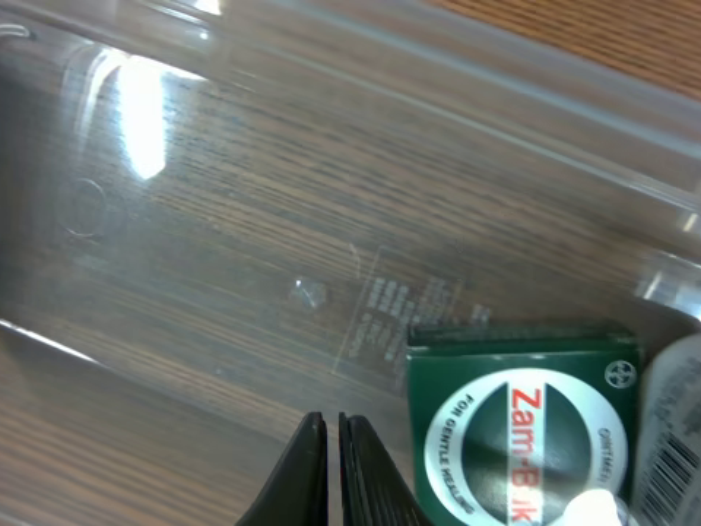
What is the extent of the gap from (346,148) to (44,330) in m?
0.135

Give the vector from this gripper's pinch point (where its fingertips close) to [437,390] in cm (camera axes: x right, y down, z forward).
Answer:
(2.6, 0.2, 4.0)

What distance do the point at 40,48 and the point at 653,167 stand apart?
0.205 m

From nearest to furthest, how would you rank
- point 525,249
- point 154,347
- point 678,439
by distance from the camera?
point 678,439 < point 525,249 < point 154,347

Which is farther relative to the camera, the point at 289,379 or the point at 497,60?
the point at 289,379

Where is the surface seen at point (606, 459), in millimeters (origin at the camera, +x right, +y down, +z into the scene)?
(73, 56, 134)

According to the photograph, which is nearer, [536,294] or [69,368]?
[536,294]

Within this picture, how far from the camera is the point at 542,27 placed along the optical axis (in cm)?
14.2

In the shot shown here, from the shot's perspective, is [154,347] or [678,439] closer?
[678,439]

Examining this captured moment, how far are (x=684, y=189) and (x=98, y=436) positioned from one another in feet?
0.740

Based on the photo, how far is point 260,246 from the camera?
16.4cm

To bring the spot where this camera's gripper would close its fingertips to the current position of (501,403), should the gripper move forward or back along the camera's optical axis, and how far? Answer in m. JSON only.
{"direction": "forward", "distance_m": 0.038}

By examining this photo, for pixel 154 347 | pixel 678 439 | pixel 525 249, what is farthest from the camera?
pixel 154 347

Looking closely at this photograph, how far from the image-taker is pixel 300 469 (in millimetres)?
68

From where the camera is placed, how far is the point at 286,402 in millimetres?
174

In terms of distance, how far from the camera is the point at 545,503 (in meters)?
0.139

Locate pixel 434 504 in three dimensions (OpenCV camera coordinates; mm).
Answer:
(25, 73, 142)

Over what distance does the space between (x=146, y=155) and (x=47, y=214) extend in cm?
4.5

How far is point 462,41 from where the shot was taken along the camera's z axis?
145mm

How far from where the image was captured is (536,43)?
143 mm

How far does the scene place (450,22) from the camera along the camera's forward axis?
144 millimetres

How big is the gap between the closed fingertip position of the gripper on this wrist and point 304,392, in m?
0.080

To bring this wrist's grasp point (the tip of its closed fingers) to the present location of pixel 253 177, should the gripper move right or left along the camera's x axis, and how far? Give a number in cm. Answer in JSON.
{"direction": "left", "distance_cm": 3.1}

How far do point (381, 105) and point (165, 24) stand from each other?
2.99 inches

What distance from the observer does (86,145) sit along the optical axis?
16.3 centimetres

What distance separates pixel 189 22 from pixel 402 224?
3.77 inches

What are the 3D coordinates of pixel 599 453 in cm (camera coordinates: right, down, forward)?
(7.0, 5.4, 13.4)
